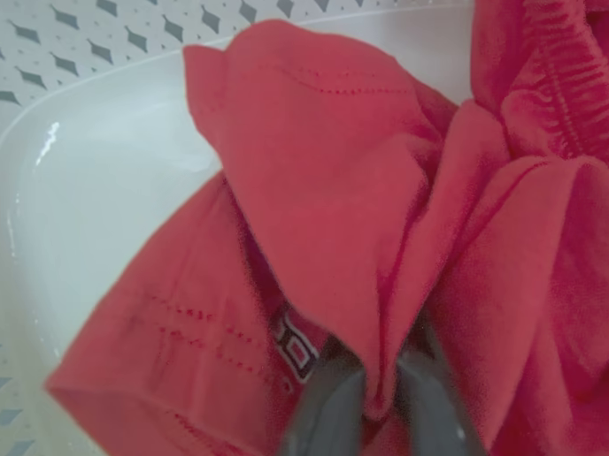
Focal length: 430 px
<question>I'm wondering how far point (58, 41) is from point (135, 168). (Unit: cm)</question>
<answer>Approximately 5.0 centimeters.</answer>
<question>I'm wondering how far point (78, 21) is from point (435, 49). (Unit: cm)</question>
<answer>Approximately 12.9 centimeters.</answer>
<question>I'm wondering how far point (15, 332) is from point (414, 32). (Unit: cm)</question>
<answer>Approximately 20.2 centimeters.</answer>
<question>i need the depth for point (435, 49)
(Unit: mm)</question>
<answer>Approximately 172 millimeters.</answer>
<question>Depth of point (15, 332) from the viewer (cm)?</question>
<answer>Approximately 19.1 centimeters.</answer>
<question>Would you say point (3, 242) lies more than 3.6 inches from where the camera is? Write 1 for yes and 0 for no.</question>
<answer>1</answer>
